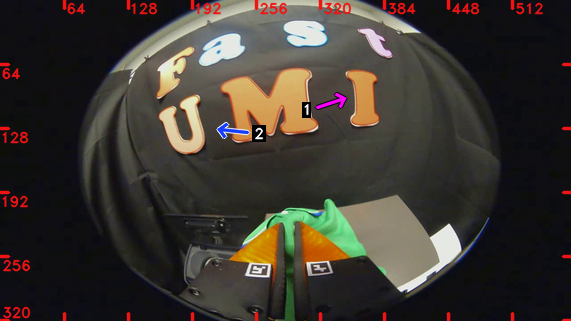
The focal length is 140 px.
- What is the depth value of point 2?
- about 0.572 m
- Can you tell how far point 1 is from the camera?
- about 0.521 m
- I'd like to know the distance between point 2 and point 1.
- about 0.569 m
